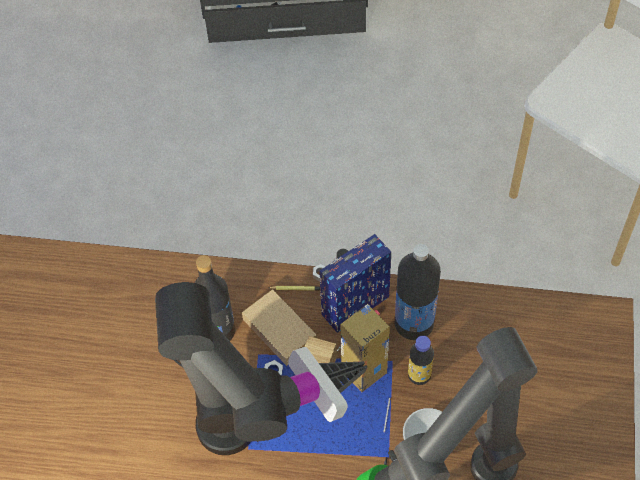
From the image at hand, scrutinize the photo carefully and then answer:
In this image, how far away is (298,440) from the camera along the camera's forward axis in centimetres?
244.3

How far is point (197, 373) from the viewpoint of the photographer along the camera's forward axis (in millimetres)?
2138

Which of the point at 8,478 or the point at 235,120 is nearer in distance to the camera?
the point at 8,478

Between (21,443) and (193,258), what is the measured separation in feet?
1.84

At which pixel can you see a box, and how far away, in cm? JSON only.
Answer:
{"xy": [277, 325], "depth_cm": 254.6}

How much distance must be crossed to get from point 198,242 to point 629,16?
67.05 inches

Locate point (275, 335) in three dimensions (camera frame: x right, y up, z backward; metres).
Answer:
(-0.097, -0.208, -2.533)

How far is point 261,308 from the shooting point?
256.9 centimetres

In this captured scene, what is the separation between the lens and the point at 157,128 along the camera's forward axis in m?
3.83

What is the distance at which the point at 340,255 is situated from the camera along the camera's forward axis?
2.54 m

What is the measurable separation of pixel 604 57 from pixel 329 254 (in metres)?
1.00

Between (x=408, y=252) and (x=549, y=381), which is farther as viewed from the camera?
(x=408, y=252)

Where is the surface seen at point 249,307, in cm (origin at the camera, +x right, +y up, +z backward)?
(-15.6, -14.9, -257.1)

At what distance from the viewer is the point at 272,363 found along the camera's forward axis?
2516 millimetres

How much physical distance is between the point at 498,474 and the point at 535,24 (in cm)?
209.9

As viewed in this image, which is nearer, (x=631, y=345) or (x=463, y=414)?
(x=463, y=414)

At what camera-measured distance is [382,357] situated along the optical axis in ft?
7.97

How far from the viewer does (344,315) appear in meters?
2.53
